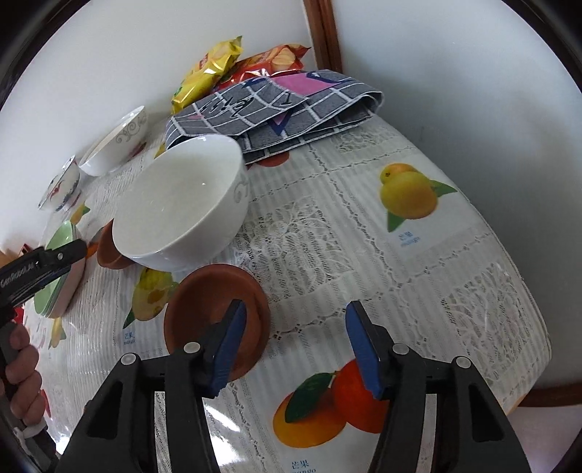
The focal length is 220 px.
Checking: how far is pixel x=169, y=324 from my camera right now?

Roughly 11.8 cm.

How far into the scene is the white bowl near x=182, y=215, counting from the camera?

Roughly 18.1 cm.

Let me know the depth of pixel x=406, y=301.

Roughly 13.0 cm.

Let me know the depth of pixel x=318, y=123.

Roughly 20.1 cm.

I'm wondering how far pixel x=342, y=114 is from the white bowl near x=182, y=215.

Roughly 19.2 cm.

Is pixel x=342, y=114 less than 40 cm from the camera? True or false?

True.

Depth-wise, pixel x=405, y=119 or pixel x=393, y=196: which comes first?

Pixel x=393, y=196.

